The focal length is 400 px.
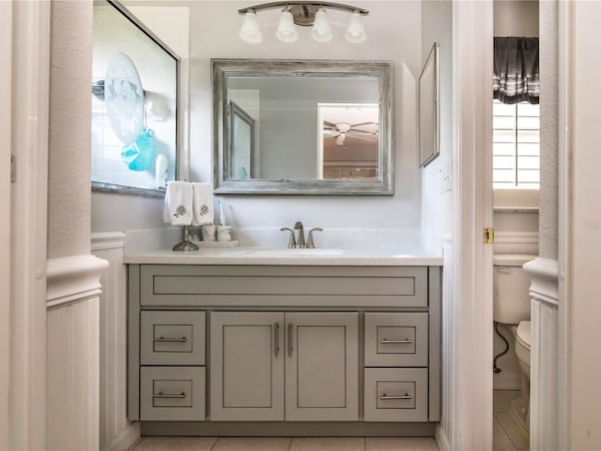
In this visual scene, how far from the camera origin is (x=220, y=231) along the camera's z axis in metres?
2.24

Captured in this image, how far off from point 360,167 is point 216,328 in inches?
46.2

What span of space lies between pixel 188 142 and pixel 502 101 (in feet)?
6.04

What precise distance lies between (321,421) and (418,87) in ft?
5.91

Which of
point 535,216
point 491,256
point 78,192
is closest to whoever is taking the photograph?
point 78,192

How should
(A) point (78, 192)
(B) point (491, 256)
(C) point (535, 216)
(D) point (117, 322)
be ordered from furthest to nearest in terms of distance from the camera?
1. (C) point (535, 216)
2. (D) point (117, 322)
3. (B) point (491, 256)
4. (A) point (78, 192)

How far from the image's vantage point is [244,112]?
7.52ft

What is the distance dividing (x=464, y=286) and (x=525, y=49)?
162cm

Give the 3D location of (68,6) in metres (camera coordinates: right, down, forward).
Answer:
(-0.45, -0.43, 0.78)

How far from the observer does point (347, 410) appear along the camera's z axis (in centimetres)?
176

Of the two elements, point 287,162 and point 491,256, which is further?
point 287,162

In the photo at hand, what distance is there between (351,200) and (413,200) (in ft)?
1.16

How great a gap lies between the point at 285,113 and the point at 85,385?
177cm

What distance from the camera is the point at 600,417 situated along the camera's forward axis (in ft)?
2.14

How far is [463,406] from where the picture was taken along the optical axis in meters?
1.44

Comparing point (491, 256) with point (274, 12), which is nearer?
point (491, 256)

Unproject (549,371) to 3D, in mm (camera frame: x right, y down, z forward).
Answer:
(495, 290, 791)

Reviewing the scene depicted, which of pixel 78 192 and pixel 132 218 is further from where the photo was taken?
pixel 132 218

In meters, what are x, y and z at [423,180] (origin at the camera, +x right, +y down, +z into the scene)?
(0.68, -0.25, 2.22)

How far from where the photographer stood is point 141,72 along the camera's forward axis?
1951mm

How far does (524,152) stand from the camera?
2418 millimetres

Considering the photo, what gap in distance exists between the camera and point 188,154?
2305 mm

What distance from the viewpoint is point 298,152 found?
2.28 metres
